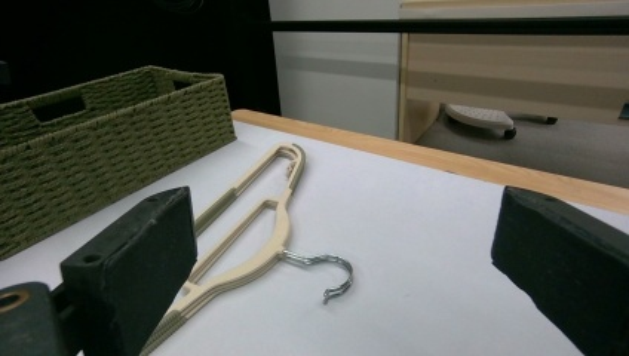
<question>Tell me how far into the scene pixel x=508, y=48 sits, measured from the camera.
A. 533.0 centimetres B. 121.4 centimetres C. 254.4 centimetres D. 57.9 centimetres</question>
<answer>B</answer>
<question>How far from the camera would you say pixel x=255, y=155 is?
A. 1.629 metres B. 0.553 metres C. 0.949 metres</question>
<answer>B</answer>
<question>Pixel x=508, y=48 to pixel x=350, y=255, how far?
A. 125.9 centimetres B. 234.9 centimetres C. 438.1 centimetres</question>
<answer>A</answer>
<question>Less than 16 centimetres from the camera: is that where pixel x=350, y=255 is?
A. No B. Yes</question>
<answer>A</answer>
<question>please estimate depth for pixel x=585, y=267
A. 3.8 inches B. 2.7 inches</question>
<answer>B</answer>
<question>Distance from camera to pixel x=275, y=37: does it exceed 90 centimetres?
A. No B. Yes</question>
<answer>B</answer>
